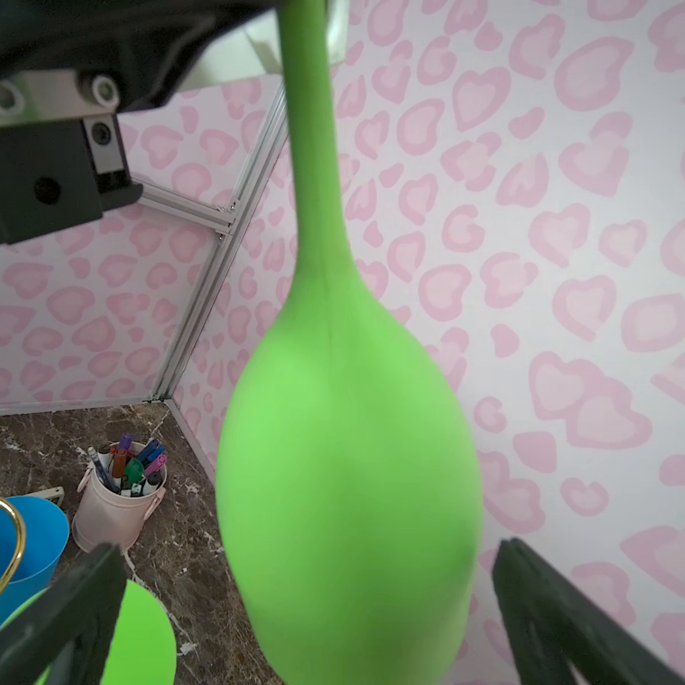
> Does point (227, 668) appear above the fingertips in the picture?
no
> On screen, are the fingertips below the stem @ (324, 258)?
yes
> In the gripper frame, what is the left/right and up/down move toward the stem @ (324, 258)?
right: 3 millimeters; up: 69 millimeters
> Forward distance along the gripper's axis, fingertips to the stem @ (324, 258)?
9 millimeters
